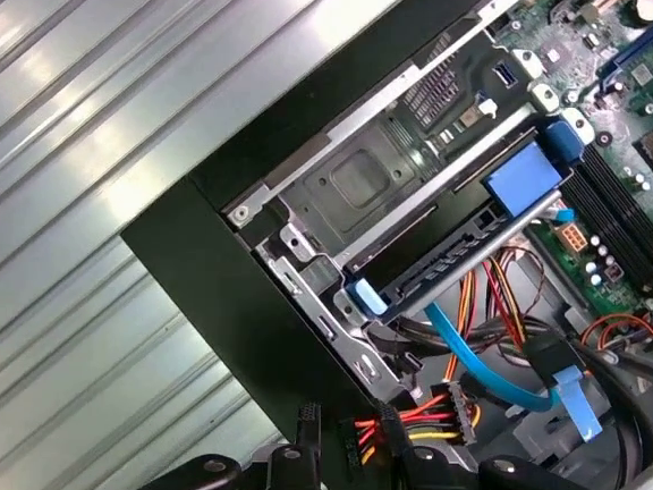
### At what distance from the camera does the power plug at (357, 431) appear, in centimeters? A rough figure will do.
Looking through the camera, the power plug at (357, 431) is about 17 cm away.

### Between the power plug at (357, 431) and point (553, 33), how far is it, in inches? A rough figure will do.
Taking depth into account, point (553, 33) and the power plug at (357, 431) are 13 in apart.

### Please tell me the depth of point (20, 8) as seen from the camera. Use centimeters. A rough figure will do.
The distance between the lens and point (20, 8) is 34 cm.

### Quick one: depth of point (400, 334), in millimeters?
The range from the camera to point (400, 334) is 281 mm.

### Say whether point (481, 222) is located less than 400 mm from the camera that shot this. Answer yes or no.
Yes

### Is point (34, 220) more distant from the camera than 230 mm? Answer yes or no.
Yes

